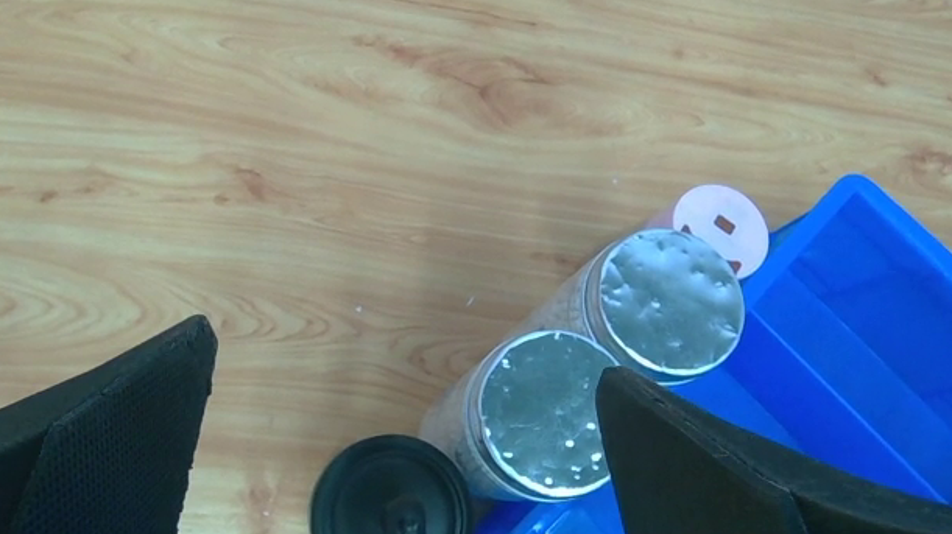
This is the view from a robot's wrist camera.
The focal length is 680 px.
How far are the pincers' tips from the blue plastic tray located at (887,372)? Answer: about 39.3 cm
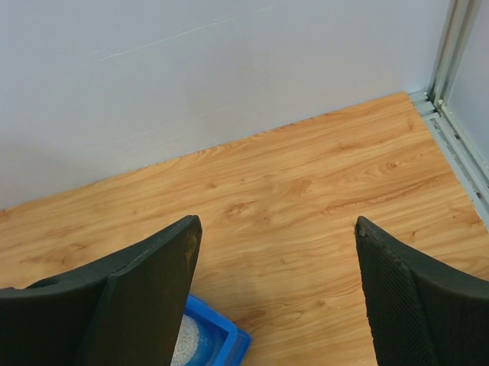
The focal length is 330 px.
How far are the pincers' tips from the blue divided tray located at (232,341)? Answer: about 28.9 cm
